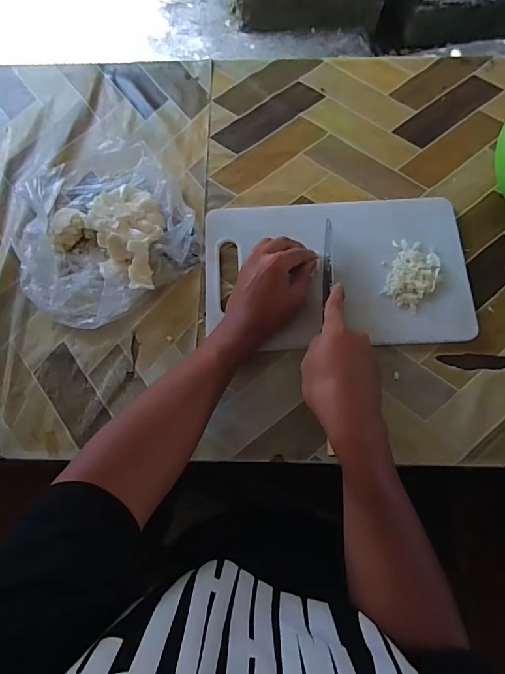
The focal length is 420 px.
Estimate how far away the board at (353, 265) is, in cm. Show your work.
Endpoints: (204, 280), (466, 268)
Real span ≈ 33.2 cm
Span in pixels = √((466 - 204)² + (280 - 268)²) = 262 px
Distance = focal length · real span / span in pixels = 420 · 33.2 / 262 = 53.2 cm
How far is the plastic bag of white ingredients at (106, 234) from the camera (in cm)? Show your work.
Endpoints: (20, 285), (171, 179)
Real span ≈ 23.8 cm
Span in pixels = √((171 - 20)² + (285 - 179)²) = 184 px
Distance = focal length · real span / span in pixels = 420 · 23.8 / 184 = 54.3 cm
